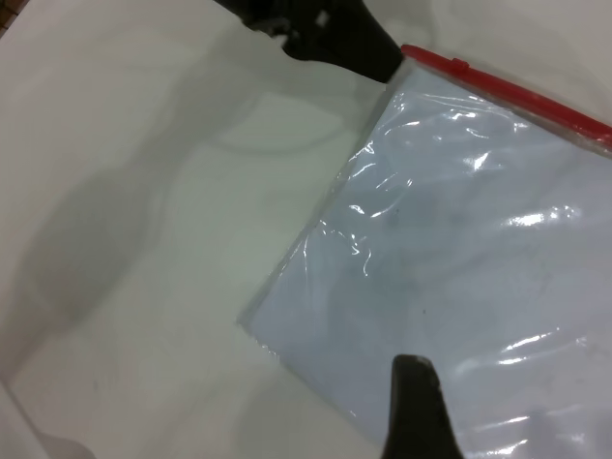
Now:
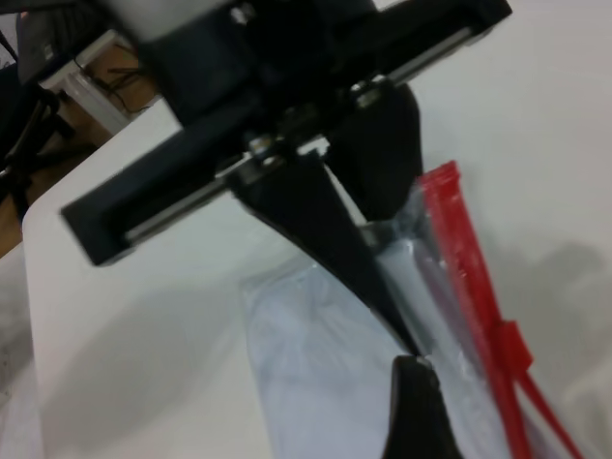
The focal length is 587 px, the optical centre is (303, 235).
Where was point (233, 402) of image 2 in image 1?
[179, 265]
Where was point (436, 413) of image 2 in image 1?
on the gripper
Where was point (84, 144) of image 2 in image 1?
out of view
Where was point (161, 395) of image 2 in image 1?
[110, 288]
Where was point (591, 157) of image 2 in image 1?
out of view
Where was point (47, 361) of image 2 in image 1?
out of view
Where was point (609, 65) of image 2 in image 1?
out of view
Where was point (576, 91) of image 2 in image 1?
out of view
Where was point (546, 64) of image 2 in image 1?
out of view
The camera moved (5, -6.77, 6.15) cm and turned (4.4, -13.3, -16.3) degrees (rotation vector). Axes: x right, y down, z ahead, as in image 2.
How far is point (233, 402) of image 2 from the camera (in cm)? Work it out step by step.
In image 1: (179, 265)
Lens distortion: small
With the camera's turn undone = (179, 265) rotated by (-4.4, 13.3, 16.3) degrees = (305, 292)
Disparity in y = 292 - 402 = -110 px
Pixels from centre = 292 - 235 = 57 px
Depth = (focal length * move down - pixels from centre * move ahead) / disparity = (587 * (-6.77) - 57 * 6.15) / (-110) = (-3973.99 - 350.55) / (-110) = -4324.54 / (-110) = 39.3 cm
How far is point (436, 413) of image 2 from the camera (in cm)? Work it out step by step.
In image 1: it moves with the camera, so can't triangulate
Estimated depth ~ 10.0 cm
